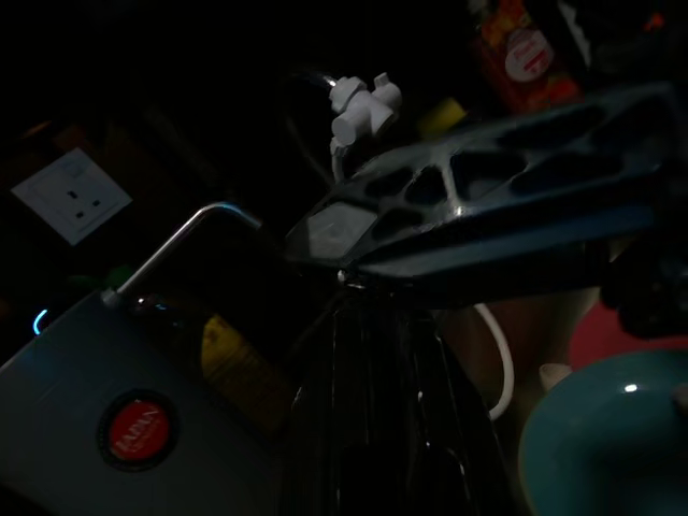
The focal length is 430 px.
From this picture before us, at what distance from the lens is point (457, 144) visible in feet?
0.226

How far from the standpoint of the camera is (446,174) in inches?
2.65

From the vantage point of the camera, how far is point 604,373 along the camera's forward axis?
0.392m

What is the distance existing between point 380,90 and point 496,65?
1.002 ft

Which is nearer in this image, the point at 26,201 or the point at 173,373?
the point at 173,373

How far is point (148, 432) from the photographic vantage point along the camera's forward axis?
0.866ft

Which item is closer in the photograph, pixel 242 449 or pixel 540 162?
pixel 540 162

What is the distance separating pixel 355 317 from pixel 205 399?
0.257 meters

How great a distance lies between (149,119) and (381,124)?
28.6cm

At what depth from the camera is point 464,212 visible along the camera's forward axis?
63mm

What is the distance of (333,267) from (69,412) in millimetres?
255

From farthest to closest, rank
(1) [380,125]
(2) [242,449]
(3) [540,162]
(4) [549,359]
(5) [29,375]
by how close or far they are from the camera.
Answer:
(4) [549,359] > (1) [380,125] > (2) [242,449] > (5) [29,375] > (3) [540,162]

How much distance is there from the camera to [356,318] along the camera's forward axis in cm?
8.5

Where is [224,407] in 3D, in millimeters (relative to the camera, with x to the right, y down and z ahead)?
(-88, 110, 316)

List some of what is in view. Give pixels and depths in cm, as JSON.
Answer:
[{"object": "teal plate", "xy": [612, 441], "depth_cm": 36.0}]

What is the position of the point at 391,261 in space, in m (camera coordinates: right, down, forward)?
(0.007, 0.000, 0.067)

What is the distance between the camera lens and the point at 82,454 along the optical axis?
0.813 feet

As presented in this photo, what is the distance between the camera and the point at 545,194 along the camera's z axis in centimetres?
6.1
